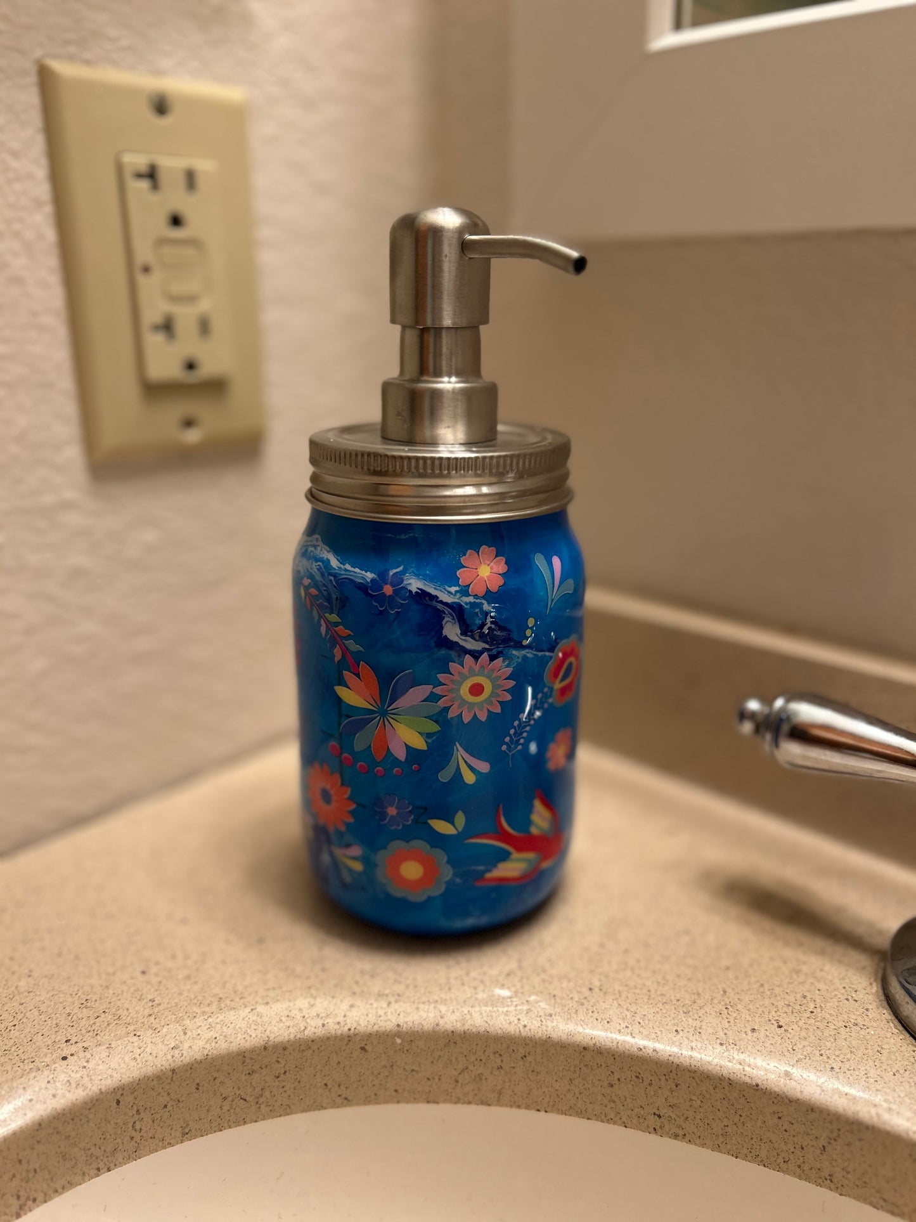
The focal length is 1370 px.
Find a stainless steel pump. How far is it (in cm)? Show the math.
Pixel: (445, 394)
Endpoints: (428, 520), (466, 213)
Apparent span = sqrt((466 - 428)^2 + (520 - 213)^2) = 309 px
Real span ≈ 8.3 cm
Depth = focal length * real span / apparent span = 1370 * 8.3 / 309 = 36.8 cm
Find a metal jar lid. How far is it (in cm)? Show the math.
Pixel: (438, 475)
Endpoints: (312, 475), (568, 475)
Apparent span = 568 - 312 = 256 px
Real span ≈ 6.7 cm
Depth = focal length * real span / apparent span = 1370 * 6.7 / 256 = 35.9 cm
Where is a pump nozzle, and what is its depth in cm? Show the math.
Pixel: (447, 323)
Endpoints: (425, 442), (469, 213)
Apparent span = sqrt((469 - 425)^2 + (442 - 213)^2) = 233 px
Real span ≈ 6.3 cm
Depth = focal length * real span / apparent span = 1370 * 6.3 / 233 = 37.0 cm
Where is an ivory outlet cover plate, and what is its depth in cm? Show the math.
Pixel: (154, 258)
Endpoints: (129, 75), (180, 449)
Apparent span = sqrt((180 - 129)^2 + (449 - 75)^2) = 377 px
Real span ≈ 11.9 cm
Depth = focal length * real span / apparent span = 1370 * 11.9 / 377 = 43.2 cm
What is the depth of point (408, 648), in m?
0.361
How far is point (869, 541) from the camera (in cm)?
42.5
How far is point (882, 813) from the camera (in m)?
0.430
